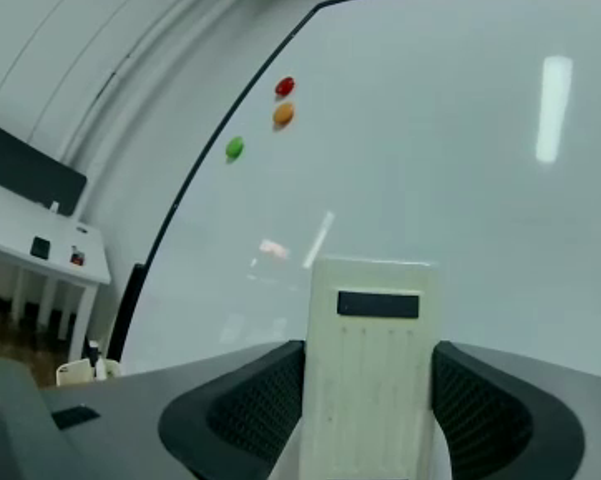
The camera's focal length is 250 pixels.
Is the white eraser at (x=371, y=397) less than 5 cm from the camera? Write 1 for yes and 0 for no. 0
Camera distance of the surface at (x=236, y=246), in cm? That's 26 cm.
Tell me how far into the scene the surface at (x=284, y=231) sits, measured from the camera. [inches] Looks like 9 in.
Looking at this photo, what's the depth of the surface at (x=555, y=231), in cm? Its depth is about 9 cm.
